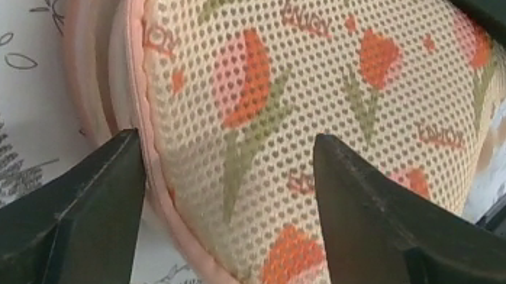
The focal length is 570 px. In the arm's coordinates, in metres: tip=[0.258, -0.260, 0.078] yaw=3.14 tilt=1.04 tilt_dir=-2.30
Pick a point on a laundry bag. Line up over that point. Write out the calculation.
Laundry bag: at (361, 16)
Spot straight below the gripper: (201, 139)
Error right in the picture ≈ 0.067 m
Error up in the picture ≈ 0.030 m
Picture right, in the arm's axes = (cos(yaw), sin(yaw)) = (cos(3.14), sin(3.14)) = (-1.000, 0.002)
Picture up, in the arm's axes = (-sin(yaw), cos(yaw)) = (-0.002, -1.000)
Move = error right × picture right + error up × picture up = 0.067 × (-1.000, 0.002) + 0.030 × (-0.002, -1.000) = (-0.067, -0.030) m
New position = tip + move = (0.258, -0.260) + (-0.067, -0.030) = (0.191, -0.290) m
Length of the move = √((-0.067)² + (-0.030)²) = 0.073 m
Lined up already (within 0.02 m)? 0.073 ≥ 0.02, so no
